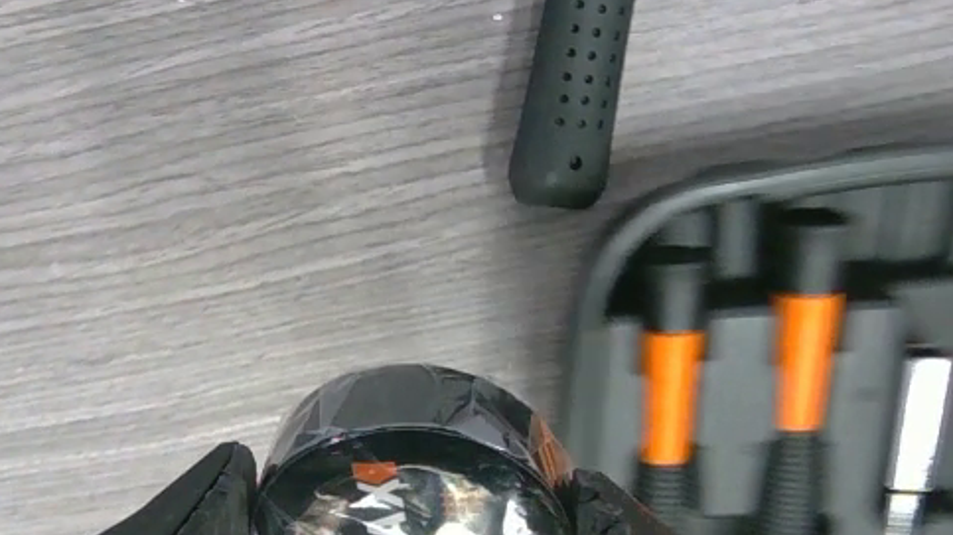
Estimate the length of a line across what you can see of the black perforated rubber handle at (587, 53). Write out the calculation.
Real size ≈ 1.9 cm
Edges: (535, 45), (625, 60)
Size in pixels = sqrt((625 - 535)^2 + (60 - 45)^2) = 91 px
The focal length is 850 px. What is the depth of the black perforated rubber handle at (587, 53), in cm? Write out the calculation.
Distance from the camera = focal length * real size / size in pixels = 850 * 1.9 / 91 = 17.7 cm
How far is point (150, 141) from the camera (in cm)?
19.0
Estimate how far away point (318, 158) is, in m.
0.19
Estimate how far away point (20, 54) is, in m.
0.18
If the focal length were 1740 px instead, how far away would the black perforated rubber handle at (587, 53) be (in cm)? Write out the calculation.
Distance from the camera = focal length * real size / size in pixels = 1740 * 1.9 / 91 = 36.3 cm
